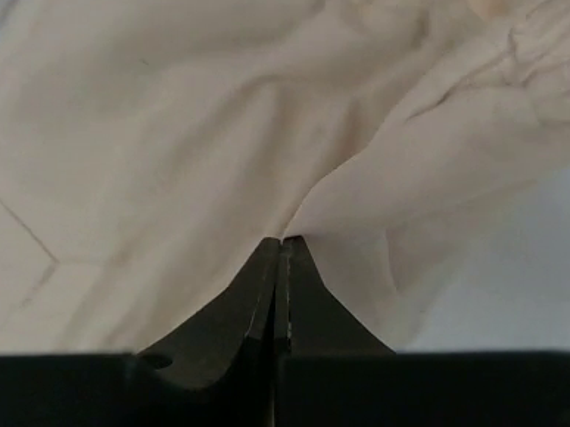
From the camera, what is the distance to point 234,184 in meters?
0.287

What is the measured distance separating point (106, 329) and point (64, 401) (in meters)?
0.331

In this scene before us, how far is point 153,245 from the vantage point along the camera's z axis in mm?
319

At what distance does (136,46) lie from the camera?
0.978ft

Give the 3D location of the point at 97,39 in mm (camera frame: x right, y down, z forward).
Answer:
(-99, -92, 304)

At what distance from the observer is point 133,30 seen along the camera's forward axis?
0.966ft

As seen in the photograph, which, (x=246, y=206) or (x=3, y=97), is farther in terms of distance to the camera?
(x=3, y=97)

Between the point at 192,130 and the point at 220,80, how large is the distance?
0.097 ft

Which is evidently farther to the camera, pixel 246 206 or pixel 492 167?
pixel 246 206

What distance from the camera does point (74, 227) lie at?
34.7 cm

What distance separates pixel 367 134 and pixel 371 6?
0.056 metres

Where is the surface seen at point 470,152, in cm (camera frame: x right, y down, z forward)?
(6.5, -2.1, 20.1)

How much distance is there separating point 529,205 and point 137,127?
0.200 meters

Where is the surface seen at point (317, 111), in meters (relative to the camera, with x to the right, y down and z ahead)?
(0.015, -0.047, 0.264)

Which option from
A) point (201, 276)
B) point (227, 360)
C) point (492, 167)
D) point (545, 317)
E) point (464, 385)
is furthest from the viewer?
point (201, 276)

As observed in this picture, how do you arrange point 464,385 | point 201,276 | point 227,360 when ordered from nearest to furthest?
point 464,385, point 227,360, point 201,276

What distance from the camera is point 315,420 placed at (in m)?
0.032

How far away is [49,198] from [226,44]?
0.152 metres

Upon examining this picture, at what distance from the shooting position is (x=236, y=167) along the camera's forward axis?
0.931 ft

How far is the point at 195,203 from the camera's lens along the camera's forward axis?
0.300 metres

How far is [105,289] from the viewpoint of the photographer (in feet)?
1.126

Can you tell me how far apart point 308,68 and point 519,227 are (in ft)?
0.395

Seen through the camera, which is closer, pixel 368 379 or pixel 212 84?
pixel 368 379
